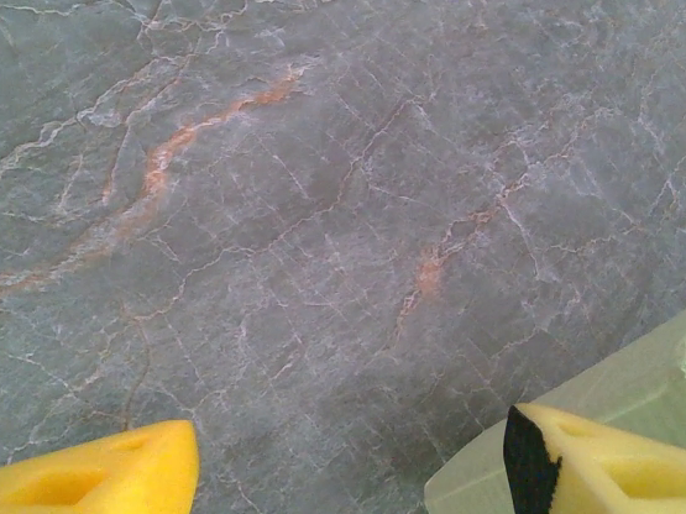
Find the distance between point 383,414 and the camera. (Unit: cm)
around 17.8 centimeters

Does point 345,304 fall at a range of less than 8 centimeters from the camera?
no

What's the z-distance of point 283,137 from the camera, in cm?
around 19.8 centimeters

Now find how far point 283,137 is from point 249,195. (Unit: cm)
around 3.1 centimeters

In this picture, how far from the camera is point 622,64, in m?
around 0.319 meters

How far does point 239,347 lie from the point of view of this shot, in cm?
around 16.5 centimeters

